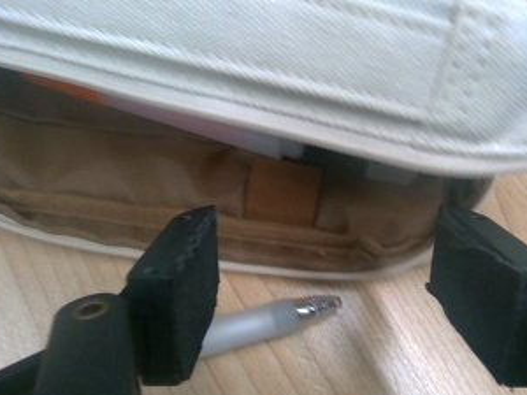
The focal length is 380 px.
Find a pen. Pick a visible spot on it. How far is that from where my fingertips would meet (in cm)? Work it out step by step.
Where the fingertips would meet: at (322, 232), depth ~ 11.2 cm
Pen: at (273, 320), depth ~ 12.4 cm
Forward = object depth - fingertip depth = 12.4 - 11.2 = 1.2 cm
Right of the fingertips ~ -1.5 cm
Down from the fingertips ~ 2.9 cm
Total distance = sqrt(forward**2 + right**2 + down**2) = sqrt(1.2**2 + (-1.5)**2 + 2.9**2) = 3.5 cm
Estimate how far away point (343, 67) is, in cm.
8.3
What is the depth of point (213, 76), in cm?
8.5
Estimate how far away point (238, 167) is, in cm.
14.9
